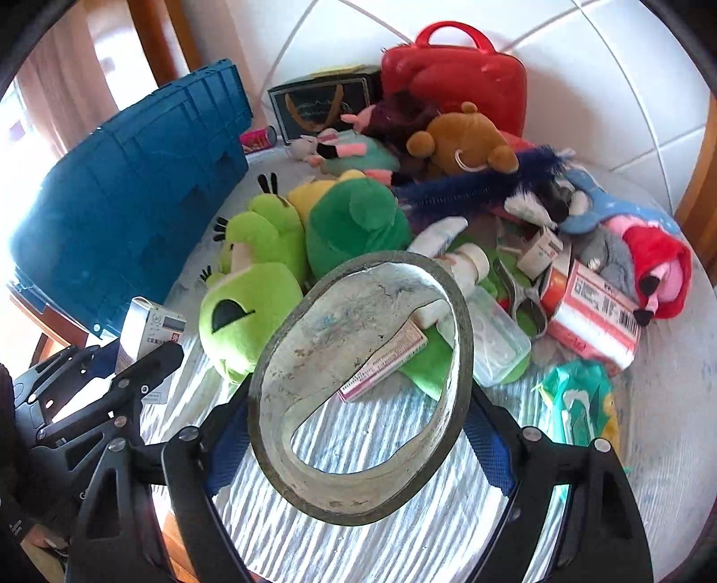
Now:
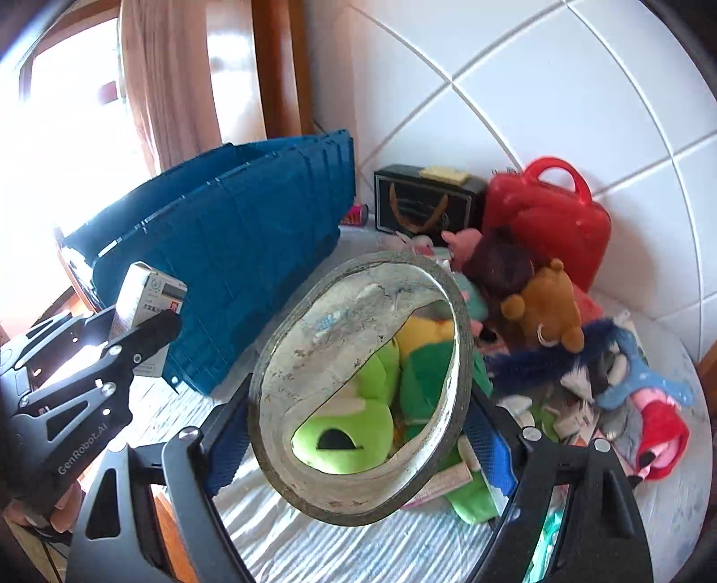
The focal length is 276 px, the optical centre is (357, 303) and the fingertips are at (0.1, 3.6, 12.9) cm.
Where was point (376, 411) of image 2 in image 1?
[267, 268]
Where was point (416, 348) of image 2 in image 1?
[315, 204]
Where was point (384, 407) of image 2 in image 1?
[279, 265]
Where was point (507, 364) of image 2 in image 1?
[425, 195]
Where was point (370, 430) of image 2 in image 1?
[263, 289]
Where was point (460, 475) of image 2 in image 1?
[409, 337]
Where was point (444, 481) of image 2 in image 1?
[390, 349]
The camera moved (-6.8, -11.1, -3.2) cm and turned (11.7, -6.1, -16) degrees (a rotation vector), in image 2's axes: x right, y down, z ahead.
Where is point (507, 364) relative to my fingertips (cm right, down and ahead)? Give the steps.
In image 1: (425, 195)
Lens distortion: too large to triangulate
Depth ≈ 31.1 cm
Right of the camera ≈ 19.2 cm
Down from the camera ≈ 7.9 cm
Offset = (right, down, depth) - fingertips = (19.2, 7.9, 31.1) - (0.1, 3.6, 12.9) = (19.1, 4.3, 18.2) cm
Between the fingers? no
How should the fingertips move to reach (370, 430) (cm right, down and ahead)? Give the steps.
In image 1: (263, 289)
Lens distortion: too large to triangulate
Depth ≈ 25.5 cm
Right of the camera ≈ 1.3 cm
Down from the camera ≈ 12.6 cm
Offset = (right, down, depth) - fingertips = (1.3, 12.6, 25.5) - (0.1, 3.6, 12.9) = (1.2, 9.0, 12.6) cm
Between the fingers? no
